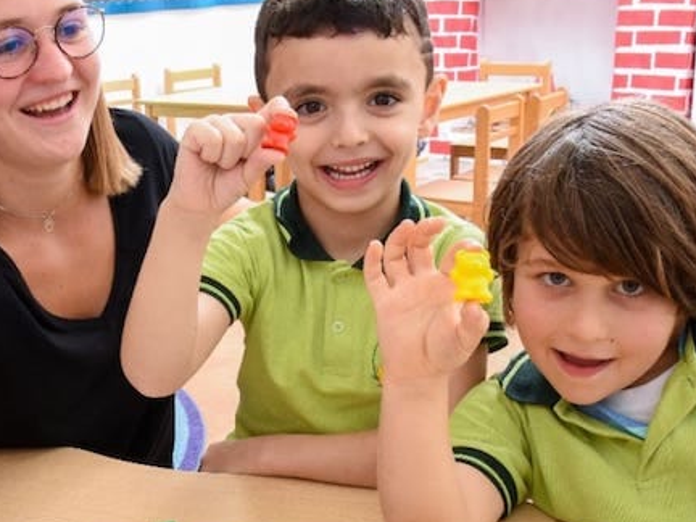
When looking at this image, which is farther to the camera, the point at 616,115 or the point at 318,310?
the point at 318,310

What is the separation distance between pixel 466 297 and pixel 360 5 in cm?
47

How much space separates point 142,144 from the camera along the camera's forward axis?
1441 mm

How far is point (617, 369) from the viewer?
1.00 m

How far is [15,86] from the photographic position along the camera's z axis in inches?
45.3

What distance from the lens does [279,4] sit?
1.24 m

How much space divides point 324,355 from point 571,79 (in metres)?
5.10

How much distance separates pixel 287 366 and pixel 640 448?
1.40 feet

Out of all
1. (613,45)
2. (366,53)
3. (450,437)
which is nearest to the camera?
(450,437)

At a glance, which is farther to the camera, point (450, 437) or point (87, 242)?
point (87, 242)

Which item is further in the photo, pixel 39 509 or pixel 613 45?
pixel 613 45

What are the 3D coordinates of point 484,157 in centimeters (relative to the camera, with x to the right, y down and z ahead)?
(42, -32, 339)

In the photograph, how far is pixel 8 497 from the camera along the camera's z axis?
103 cm

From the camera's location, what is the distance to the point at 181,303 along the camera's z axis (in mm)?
1052

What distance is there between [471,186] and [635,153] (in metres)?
3.03

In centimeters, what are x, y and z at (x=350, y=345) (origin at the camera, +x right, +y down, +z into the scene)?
(0, 10, 123)

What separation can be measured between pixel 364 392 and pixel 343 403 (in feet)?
0.11

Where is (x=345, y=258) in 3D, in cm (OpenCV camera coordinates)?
(0, 0, 126)

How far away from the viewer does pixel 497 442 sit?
1.02 m

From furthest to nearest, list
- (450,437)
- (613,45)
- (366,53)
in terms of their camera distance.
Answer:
(613,45), (366,53), (450,437)

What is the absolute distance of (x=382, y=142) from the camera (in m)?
1.19

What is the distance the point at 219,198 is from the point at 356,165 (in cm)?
24

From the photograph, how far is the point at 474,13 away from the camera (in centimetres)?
618
